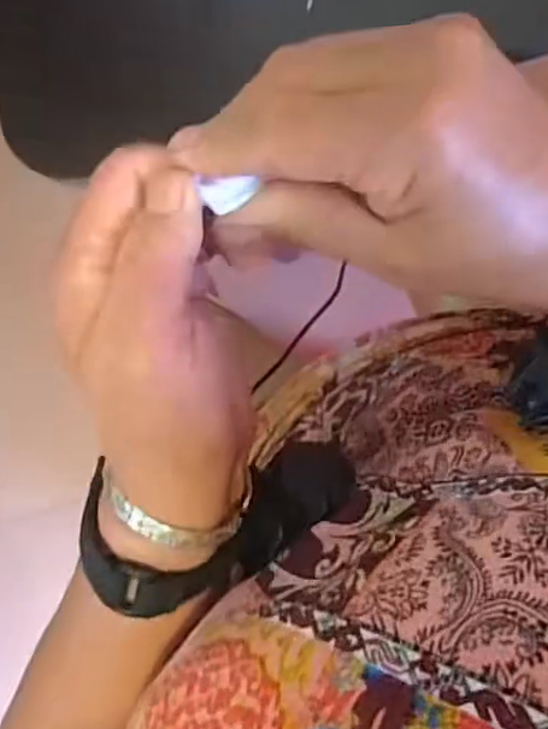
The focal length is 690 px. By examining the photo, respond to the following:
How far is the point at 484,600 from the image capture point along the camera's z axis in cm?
19.9

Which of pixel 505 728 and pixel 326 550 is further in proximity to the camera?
pixel 326 550

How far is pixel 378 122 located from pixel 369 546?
15.0cm

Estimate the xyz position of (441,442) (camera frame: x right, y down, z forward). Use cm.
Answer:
(7.1, 3.2, 28.6)

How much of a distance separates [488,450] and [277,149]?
0.142 m

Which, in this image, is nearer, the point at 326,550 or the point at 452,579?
the point at 452,579

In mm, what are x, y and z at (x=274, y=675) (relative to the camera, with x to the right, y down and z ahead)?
(1, 94, 213)

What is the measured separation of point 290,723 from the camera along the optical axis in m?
0.200

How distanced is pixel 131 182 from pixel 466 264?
0.104m

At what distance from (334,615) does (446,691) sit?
1.76 inches

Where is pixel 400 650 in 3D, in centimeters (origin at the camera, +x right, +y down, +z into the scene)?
(3.7, 8.3, 20.1)

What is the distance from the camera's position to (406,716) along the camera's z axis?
18.8 centimetres

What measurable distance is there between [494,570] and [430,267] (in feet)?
0.303

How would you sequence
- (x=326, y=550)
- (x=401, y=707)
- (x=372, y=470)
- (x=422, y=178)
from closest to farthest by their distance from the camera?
(x=422, y=178)
(x=401, y=707)
(x=326, y=550)
(x=372, y=470)

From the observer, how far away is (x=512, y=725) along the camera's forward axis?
17.5cm

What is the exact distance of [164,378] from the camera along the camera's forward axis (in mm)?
202

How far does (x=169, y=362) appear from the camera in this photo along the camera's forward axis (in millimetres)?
202

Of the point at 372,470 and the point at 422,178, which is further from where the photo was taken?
the point at 372,470

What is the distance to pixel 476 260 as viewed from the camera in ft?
0.636

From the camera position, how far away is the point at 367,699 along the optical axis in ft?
0.643

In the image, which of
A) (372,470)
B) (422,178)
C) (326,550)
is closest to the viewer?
(422,178)

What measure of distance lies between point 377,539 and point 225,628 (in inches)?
2.41

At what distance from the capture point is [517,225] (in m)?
0.182
